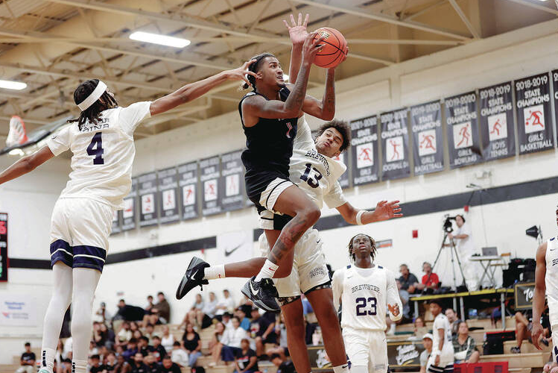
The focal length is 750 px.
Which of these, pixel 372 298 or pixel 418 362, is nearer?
pixel 372 298

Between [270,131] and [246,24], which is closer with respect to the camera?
[270,131]

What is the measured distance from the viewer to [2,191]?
27.5m

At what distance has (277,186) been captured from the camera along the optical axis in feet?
18.9

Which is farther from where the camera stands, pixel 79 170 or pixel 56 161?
pixel 56 161

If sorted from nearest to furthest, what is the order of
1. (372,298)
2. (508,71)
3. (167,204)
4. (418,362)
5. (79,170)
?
(79,170)
(372,298)
(418,362)
(508,71)
(167,204)

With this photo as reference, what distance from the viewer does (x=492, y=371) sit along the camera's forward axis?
13.0 metres

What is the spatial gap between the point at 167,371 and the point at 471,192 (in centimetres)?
870

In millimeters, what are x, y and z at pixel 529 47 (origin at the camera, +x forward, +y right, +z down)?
(17792, 5942, -3298)

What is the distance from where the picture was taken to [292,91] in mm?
5540

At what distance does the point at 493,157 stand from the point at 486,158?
18 centimetres

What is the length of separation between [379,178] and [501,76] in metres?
4.17

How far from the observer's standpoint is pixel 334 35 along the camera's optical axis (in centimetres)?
611

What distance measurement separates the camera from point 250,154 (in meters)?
5.95

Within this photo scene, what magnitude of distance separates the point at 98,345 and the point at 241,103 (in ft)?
61.0

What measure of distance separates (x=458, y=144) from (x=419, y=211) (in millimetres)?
2063

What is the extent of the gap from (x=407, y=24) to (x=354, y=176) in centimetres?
457

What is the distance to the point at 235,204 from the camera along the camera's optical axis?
24.1 m

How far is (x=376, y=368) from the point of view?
8.86 metres

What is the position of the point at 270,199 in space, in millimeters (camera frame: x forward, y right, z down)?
(5785, -69, 101)

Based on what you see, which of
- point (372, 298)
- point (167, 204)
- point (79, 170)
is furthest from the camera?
point (167, 204)

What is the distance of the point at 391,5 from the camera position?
18.6 m

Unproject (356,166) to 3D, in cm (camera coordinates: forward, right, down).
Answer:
(2080, 215, -55)
